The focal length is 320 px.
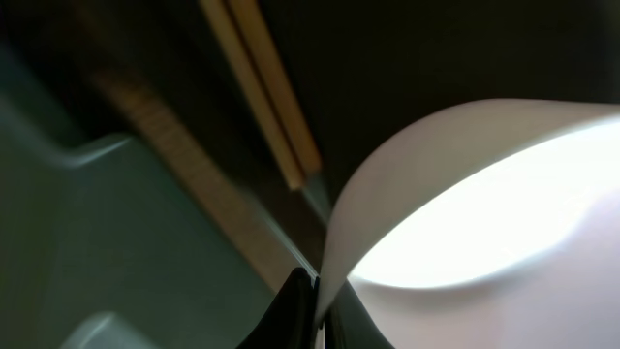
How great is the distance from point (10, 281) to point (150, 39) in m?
0.077

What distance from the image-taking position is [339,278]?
0.263ft

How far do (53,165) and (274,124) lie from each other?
0.067 meters

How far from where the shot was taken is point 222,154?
121 mm

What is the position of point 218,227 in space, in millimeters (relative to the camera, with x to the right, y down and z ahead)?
(-42, 23, 141)

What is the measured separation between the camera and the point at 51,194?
8.9 cm

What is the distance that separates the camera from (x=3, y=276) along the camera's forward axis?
7.3 centimetres

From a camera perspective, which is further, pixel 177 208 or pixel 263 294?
pixel 263 294

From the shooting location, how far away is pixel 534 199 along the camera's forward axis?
0.110 metres

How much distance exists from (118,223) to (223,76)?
0.196 ft

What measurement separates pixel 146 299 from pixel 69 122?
0.066 metres

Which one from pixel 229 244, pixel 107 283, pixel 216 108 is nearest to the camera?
pixel 107 283

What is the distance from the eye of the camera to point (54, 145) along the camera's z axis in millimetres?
95

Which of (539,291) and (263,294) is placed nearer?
(539,291)

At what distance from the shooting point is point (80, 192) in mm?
96

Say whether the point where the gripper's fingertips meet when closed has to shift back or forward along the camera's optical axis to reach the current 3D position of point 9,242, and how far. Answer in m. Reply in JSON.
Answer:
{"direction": "back", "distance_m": 0.019}

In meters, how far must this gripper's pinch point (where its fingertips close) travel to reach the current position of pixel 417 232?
0.052

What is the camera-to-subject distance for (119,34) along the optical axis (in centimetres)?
10.2

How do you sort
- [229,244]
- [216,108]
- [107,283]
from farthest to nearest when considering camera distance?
[229,244] → [216,108] → [107,283]

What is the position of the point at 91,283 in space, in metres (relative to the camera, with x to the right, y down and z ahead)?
(-0.063, 0.031, 0.089)

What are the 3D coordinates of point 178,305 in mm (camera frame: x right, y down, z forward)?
(-47, 46, 110)

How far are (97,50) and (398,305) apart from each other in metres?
0.149

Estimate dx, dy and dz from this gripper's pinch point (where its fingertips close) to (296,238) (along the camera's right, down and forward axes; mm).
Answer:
(-6, -6, 44)

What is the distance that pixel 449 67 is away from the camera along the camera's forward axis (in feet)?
0.329

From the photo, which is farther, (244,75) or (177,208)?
(177,208)

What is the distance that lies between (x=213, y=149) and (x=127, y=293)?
56 mm

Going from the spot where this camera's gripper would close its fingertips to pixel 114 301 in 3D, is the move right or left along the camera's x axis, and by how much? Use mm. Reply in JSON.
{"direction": "left", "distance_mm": 57}
